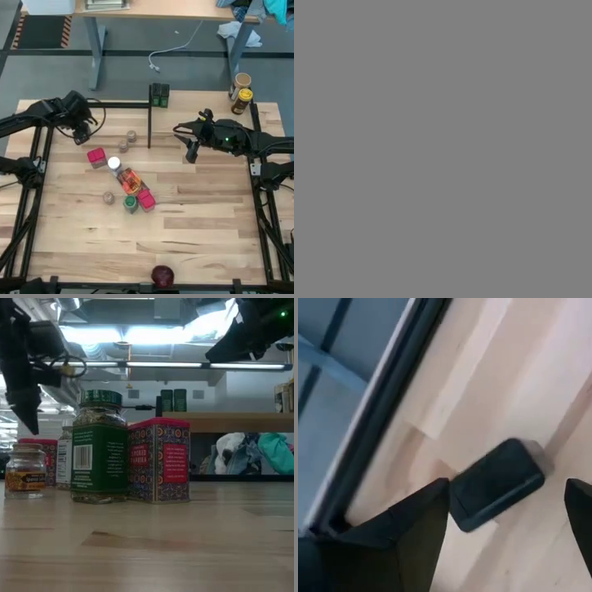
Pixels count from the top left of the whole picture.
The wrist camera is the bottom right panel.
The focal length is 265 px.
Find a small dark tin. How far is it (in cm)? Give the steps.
Position in the image: (496, 485)
Endpoints: (476, 462), (506, 508)
Apparent span = √((506 - 476)² + (508 - 462)²) = 55 px
Physical span ≈ 3.0 cm
Distance from the camera = focal length · physical span / apparent span = 265 · 3.0 / 55 = 14.5 cm
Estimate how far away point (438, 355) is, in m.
0.24
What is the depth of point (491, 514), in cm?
14.6
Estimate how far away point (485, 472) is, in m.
0.15
